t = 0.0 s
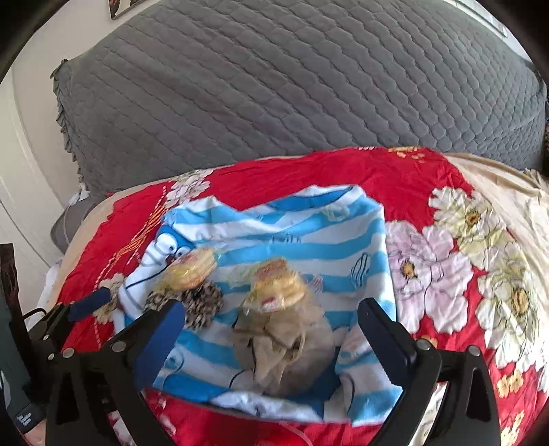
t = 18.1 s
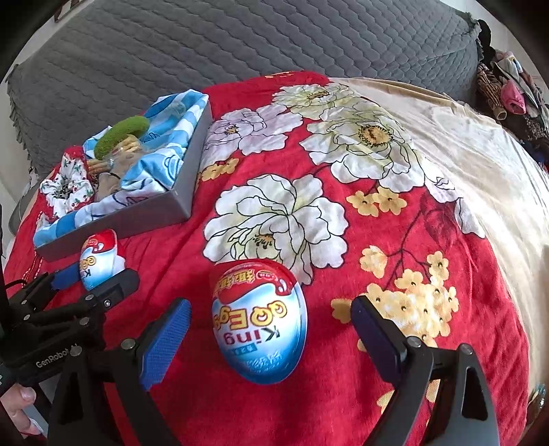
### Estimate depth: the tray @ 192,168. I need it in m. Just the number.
0.199

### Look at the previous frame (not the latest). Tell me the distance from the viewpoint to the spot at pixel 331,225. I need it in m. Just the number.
0.250

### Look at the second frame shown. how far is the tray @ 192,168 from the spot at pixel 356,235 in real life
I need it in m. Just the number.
0.169

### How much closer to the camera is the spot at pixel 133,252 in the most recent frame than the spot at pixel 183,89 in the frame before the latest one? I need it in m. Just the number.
0.207

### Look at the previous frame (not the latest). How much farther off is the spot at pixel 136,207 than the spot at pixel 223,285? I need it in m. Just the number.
0.148

